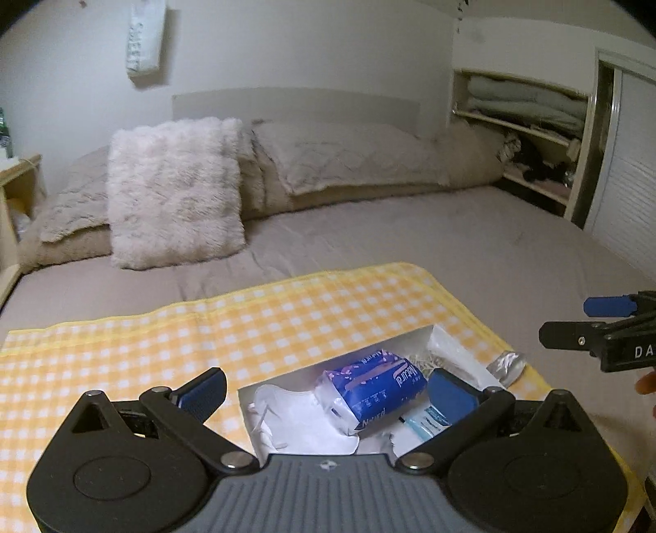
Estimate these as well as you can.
[request] Which would the camera see as farther away: the surface at 208,186 or the surface at 151,397?
[reply] The surface at 208,186
[request] What depth would a depth sensor at the camera report for the white mask?
[reply] 35.9 centimeters
